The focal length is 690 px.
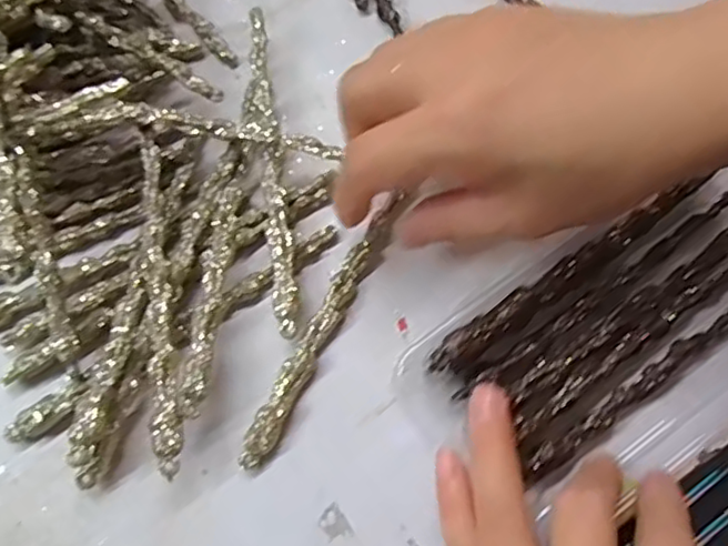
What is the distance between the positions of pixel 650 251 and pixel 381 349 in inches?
4.76

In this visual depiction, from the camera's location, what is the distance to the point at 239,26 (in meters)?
0.340

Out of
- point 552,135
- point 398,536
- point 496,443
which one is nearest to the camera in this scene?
point 552,135

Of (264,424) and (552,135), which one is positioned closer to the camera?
(552,135)

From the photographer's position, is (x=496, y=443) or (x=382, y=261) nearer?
(x=496, y=443)

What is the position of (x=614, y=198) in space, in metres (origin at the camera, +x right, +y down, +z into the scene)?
(0.081, -0.024, 0.226)

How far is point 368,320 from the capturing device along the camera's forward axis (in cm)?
29.4

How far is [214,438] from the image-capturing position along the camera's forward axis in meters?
0.283

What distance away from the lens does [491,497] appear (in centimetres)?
23.7

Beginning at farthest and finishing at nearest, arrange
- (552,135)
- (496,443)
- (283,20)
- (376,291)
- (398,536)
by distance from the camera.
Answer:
(283,20), (376,291), (398,536), (496,443), (552,135)

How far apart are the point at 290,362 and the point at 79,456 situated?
8.6 cm

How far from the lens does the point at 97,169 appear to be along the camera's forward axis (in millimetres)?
305

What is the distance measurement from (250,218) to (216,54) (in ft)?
0.296

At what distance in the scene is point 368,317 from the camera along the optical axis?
295mm

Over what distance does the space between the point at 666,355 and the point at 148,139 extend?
0.770 ft

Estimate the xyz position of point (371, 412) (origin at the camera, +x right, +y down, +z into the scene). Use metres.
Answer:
(0.003, 0.057, 0.284)

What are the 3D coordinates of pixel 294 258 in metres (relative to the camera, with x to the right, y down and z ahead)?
(-0.029, -0.006, 0.294)

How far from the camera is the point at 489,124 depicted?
0.710ft

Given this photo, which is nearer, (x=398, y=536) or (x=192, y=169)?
(x=398, y=536)

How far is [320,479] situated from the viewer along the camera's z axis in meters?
0.276

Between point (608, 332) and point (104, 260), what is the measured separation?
21.5cm

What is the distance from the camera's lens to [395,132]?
0.235 m

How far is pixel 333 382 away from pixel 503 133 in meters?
0.126
